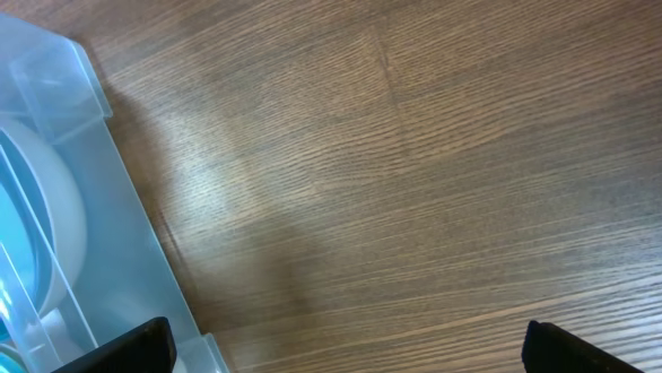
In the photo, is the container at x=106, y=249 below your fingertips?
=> No.
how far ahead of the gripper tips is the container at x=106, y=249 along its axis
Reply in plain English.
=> The approach-axis offset between the TCP and the container at x=106, y=249 is 15.6 centimetres.
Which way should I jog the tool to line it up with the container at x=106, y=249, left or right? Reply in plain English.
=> The container at x=106, y=249 is positioned to the gripper's left.
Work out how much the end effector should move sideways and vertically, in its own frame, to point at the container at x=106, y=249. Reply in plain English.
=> The alignment correction needed for the container at x=106, y=249 in gripper coordinates is 18.6 centimetres left and 7.2 centimetres down.
